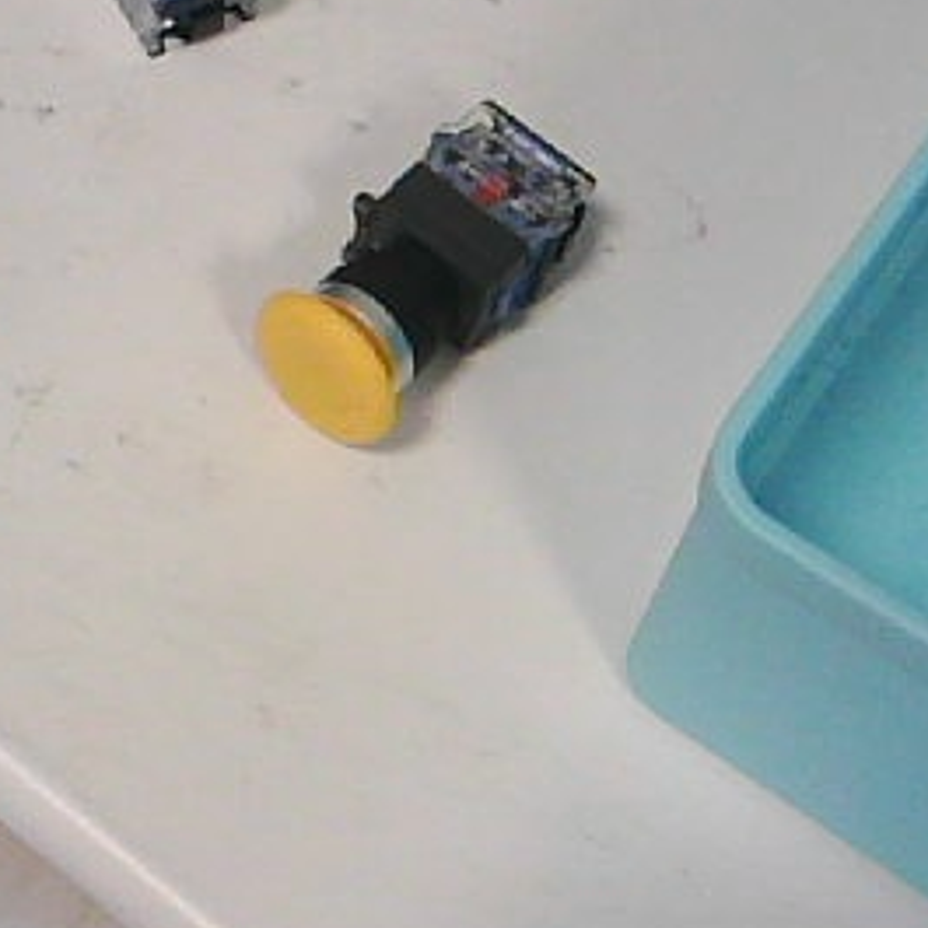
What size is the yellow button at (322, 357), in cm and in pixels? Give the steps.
Physical size ≈ 3.8 cm
Edge pixels: (267, 302), (391, 426)
Size in pixels = √((391 - 267)² + (426 - 302)²) = 175 px
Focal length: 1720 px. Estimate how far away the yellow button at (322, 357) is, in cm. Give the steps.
Depth = focal length × physical size / size in pixels = 1720 × 3.8 / 175 = 37.3 cm
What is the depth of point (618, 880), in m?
0.36
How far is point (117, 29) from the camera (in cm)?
42.8
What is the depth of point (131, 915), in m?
0.37
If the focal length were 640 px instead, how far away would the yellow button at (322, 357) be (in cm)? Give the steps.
Depth = focal length × physical size / size in pixels = 640 × 3.8 / 175 = 13.9 cm
